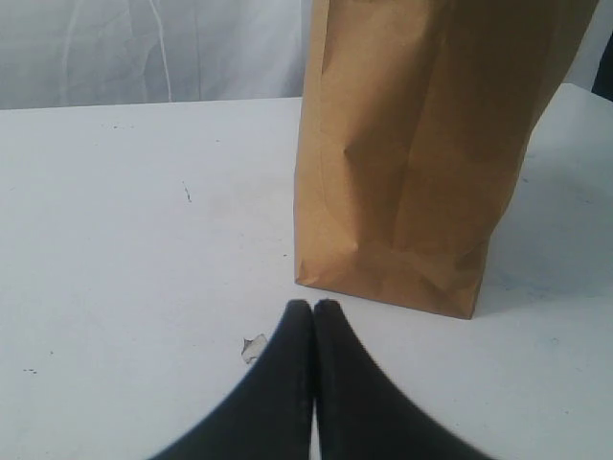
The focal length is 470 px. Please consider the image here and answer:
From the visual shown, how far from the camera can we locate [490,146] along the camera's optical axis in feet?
0.921

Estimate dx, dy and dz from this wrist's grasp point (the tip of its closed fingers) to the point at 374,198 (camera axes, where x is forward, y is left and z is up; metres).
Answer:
(0.187, -0.044, 0.038)

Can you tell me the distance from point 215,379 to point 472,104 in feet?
0.738

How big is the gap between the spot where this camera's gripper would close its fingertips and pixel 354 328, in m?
0.232

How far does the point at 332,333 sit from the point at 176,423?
0.691ft

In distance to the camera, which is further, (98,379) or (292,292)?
(292,292)

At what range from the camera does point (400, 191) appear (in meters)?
0.303

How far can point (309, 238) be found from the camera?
360mm

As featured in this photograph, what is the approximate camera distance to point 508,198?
30.3 cm

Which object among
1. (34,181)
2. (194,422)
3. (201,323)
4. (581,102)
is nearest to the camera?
(194,422)

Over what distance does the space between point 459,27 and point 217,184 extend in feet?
1.081

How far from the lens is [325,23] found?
0.266m

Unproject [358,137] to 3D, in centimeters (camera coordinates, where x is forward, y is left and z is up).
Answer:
(28.4, -3.3, 4.3)

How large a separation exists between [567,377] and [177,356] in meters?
0.260

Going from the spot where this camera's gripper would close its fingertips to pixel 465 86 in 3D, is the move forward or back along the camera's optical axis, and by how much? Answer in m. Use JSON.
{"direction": "forward", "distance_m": 0.142}

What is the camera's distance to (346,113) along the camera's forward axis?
0.921 feet

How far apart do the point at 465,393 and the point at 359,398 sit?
26.1 centimetres

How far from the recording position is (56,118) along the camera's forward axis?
64.1cm

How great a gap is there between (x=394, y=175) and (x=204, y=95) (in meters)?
0.548

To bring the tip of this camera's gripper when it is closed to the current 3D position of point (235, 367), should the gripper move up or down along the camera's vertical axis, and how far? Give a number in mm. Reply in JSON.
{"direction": "down", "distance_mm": 70}

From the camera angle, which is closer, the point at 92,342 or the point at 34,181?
the point at 92,342

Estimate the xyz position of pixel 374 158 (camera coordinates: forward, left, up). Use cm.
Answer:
(29.0, -4.3, 3.1)

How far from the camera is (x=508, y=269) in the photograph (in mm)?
421

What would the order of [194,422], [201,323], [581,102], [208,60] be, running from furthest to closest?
[581,102] > [208,60] > [201,323] > [194,422]

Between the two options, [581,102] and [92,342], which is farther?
[581,102]

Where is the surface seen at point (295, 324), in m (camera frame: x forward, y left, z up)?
(0.101, 0.002, -0.025)

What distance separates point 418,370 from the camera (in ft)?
1.031
